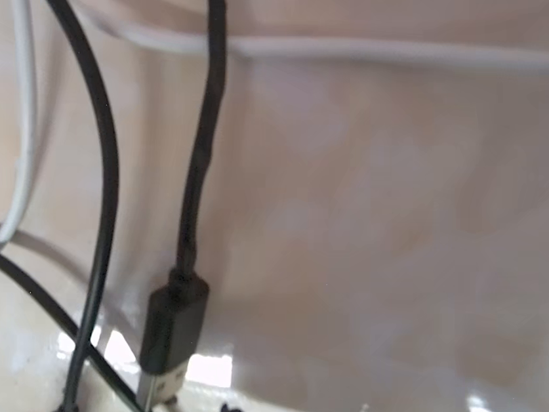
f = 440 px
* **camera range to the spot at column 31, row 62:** 4 in
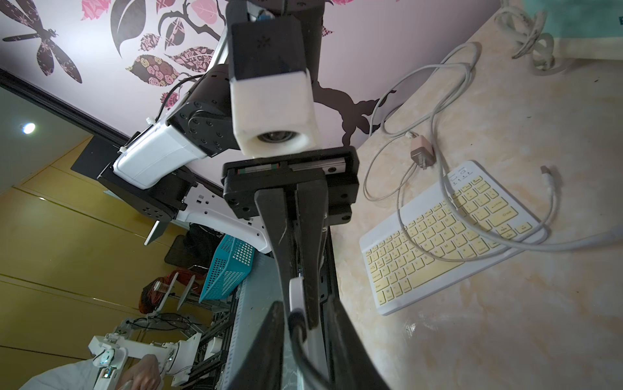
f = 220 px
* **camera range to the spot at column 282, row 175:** 6 in
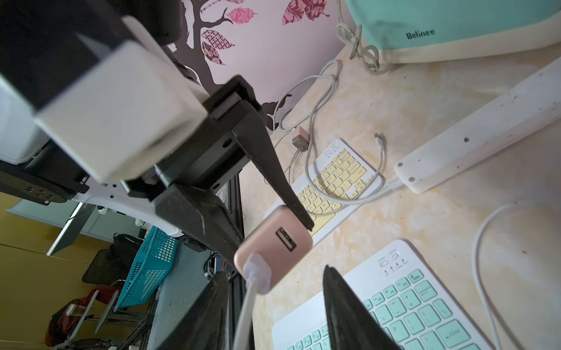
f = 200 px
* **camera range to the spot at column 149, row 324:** 28 in
